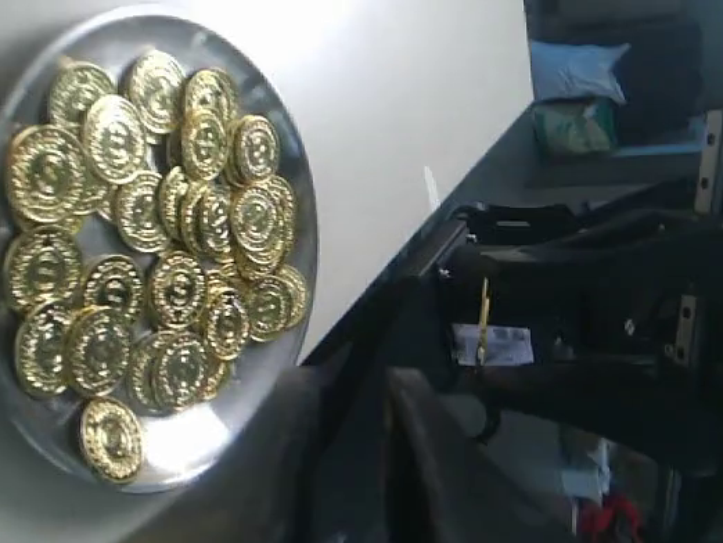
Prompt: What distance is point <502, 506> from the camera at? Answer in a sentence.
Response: Measured from the camera, point <502, 506> is 7.8 cm away.

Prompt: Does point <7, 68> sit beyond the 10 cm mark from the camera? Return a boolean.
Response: True

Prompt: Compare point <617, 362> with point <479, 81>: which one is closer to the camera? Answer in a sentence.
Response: Between point <617, 362> and point <479, 81>, the lens is nearest to point <617, 362>.

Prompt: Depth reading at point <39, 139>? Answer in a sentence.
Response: The camera's distance to point <39, 139> comes out to 23.3 cm.

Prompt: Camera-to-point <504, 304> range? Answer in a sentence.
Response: The estimated depth of point <504, 304> from the camera is 51.4 cm.

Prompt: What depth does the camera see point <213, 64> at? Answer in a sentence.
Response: Point <213, 64> has a depth from the camera of 31.6 cm.

